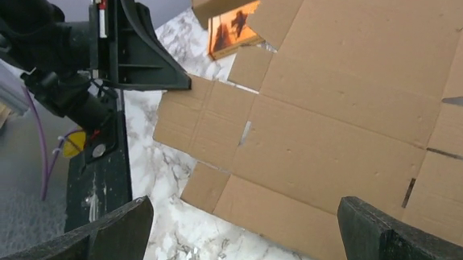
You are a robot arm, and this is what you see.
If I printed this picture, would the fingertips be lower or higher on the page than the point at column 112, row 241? higher
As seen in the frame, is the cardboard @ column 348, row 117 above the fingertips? yes
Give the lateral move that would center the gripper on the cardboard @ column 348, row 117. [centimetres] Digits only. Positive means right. 8.9
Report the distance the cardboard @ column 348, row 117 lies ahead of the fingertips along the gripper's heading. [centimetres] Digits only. 13.1
